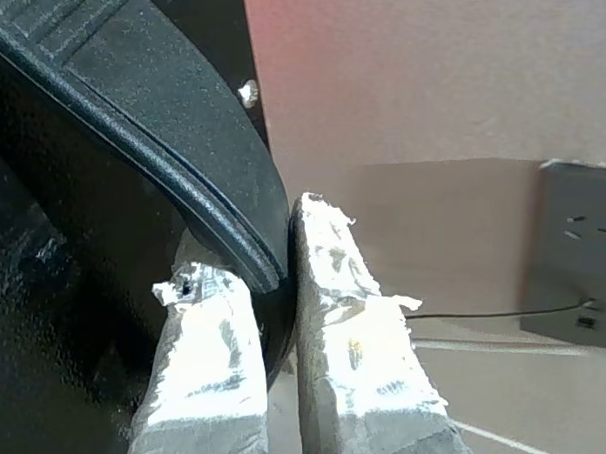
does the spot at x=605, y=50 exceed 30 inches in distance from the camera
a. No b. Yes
a.
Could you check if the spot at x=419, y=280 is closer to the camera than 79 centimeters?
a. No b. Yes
b.
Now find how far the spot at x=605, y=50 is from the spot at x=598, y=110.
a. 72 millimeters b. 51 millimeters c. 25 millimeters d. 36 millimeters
d.
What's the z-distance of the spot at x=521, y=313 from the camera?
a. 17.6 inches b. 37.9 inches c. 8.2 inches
a.
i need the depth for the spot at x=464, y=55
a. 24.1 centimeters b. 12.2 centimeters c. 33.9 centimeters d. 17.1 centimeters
c.
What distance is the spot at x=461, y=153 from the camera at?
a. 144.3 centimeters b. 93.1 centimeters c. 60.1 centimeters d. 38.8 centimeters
d.
